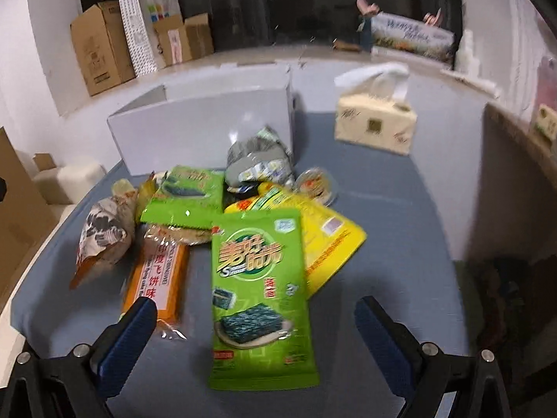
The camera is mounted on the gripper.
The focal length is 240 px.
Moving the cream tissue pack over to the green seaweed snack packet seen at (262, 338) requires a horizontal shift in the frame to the left.
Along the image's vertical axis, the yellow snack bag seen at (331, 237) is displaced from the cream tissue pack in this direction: down.
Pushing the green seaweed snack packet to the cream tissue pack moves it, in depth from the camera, farther
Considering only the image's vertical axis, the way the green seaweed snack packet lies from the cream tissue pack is down.
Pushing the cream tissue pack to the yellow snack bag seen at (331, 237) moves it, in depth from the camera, closer
